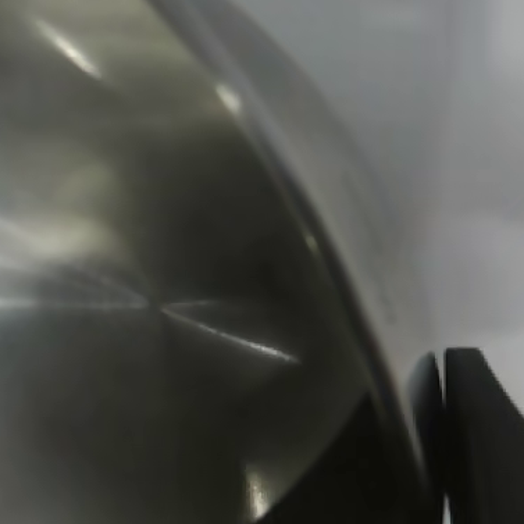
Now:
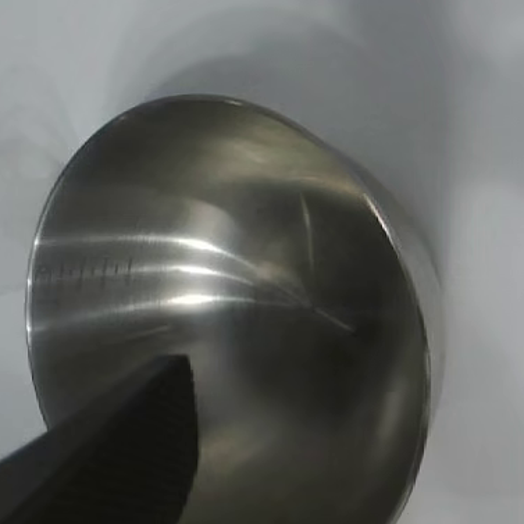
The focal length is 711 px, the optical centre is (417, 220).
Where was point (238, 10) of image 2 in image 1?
out of view
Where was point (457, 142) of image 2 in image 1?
out of view
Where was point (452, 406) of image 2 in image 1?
hidden
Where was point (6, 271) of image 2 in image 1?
out of view
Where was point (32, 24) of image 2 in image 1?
out of view
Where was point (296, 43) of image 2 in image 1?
out of view
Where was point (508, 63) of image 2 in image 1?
out of view
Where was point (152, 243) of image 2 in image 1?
out of view
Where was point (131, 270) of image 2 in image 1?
out of view
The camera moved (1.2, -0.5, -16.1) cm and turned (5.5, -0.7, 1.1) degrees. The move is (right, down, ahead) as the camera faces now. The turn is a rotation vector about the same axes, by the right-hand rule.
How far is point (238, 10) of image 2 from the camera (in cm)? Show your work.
In image 1: out of view, so can't triangulate
Depth ~ 39.0 cm
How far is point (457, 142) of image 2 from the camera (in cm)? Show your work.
In image 1: out of view, so can't triangulate
Depth ~ 34.5 cm
